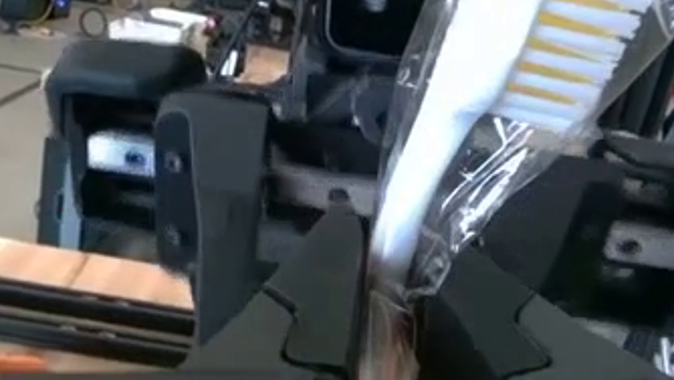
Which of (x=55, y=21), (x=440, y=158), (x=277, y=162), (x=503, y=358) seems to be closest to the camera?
(x=503, y=358)

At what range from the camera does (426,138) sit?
8.9cm

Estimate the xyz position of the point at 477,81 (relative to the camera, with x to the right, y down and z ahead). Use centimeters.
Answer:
(1.8, -1.4, 8.6)

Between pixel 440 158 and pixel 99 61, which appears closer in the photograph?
pixel 440 158

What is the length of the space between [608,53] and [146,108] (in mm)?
141

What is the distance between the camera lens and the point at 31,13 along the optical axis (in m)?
5.160

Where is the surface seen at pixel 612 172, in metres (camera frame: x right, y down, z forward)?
(0.072, -0.005, 0.173)

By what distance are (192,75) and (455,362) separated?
0.432 ft

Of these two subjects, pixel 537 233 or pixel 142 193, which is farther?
pixel 142 193

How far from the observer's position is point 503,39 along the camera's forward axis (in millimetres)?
85

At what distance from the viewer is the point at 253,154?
166 mm

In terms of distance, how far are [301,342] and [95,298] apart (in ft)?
2.116

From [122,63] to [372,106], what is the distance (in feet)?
0.239

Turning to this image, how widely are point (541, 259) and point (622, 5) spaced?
10.2 cm

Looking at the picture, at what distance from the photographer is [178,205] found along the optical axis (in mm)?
181

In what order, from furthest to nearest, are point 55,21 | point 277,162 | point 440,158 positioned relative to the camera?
point 55,21 > point 277,162 > point 440,158

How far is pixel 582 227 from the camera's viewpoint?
0.176 m

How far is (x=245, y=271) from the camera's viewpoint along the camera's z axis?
0.484ft

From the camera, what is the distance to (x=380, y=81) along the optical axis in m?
0.190

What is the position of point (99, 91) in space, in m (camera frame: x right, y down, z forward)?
(-0.066, -0.027, 0.179)

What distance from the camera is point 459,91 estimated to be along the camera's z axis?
0.285ft

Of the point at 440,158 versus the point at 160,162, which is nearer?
the point at 440,158
